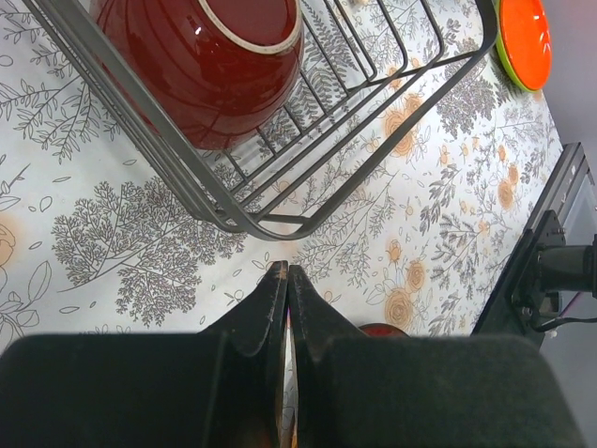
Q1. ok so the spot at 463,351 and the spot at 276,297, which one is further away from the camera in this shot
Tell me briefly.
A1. the spot at 276,297

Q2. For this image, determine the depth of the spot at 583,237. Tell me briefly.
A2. Its depth is about 25.7 in.

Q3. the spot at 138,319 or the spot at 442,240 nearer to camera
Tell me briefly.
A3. The spot at 138,319 is closest.

